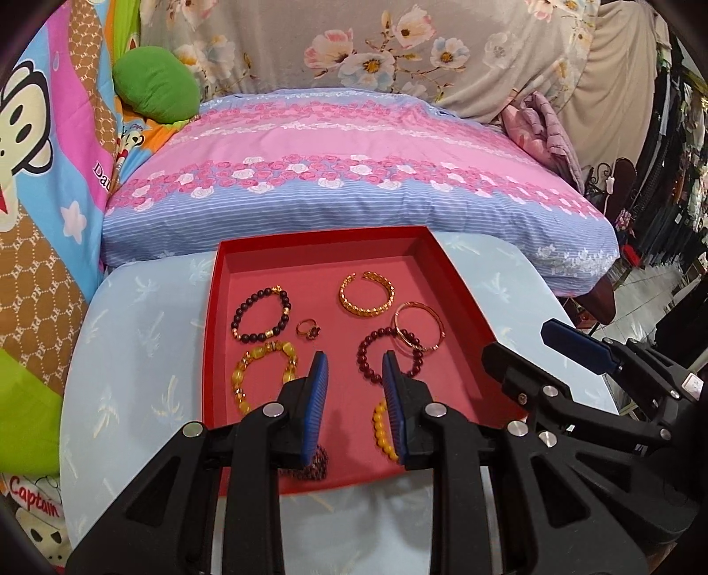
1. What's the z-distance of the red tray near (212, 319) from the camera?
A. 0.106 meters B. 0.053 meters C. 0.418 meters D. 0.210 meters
D.
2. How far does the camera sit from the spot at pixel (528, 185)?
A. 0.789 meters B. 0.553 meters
B.
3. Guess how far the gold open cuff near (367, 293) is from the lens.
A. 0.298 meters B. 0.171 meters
A.
